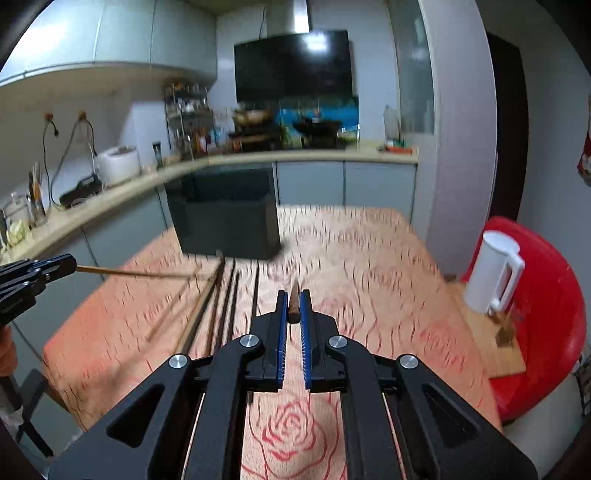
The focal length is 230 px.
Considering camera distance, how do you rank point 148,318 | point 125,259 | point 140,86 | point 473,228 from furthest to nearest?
point 140,86, point 473,228, point 125,259, point 148,318

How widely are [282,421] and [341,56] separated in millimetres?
1743

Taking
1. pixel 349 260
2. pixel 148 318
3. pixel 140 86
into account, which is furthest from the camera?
pixel 140 86

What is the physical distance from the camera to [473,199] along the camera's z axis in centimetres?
74.2

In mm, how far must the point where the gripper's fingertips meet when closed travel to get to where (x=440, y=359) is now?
206

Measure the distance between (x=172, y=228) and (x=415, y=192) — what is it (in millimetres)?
1107

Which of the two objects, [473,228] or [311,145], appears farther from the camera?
[311,145]

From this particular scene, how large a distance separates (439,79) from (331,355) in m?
0.994

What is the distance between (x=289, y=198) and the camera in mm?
1260

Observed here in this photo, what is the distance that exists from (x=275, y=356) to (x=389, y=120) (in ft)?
5.392

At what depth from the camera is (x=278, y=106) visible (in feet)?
4.921

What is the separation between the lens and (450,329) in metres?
0.229

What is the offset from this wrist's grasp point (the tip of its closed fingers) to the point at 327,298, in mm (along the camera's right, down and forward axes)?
(47, 44, 185)

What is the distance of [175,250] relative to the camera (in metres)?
0.473

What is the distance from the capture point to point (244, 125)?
4.286 feet

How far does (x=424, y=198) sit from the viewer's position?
911 millimetres

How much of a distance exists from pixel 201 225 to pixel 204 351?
0.793 ft

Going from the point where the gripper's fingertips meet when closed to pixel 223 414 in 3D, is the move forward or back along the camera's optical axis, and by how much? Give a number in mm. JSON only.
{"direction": "back", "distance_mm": 89}

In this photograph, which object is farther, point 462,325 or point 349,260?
point 349,260

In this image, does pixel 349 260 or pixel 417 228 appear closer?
pixel 349 260

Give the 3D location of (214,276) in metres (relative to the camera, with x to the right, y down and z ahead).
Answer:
(-0.138, 0.059, 0.377)

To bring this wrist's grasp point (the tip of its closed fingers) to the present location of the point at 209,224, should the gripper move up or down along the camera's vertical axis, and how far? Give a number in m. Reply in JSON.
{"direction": "up", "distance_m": 0.069}

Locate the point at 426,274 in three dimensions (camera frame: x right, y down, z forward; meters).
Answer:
(0.226, 0.056, 0.338)

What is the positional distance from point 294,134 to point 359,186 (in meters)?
0.779

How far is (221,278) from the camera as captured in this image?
1.211ft

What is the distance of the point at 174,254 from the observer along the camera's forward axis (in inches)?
17.93

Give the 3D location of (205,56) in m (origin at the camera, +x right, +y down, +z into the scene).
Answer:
(-0.690, -1.458, 1.239)
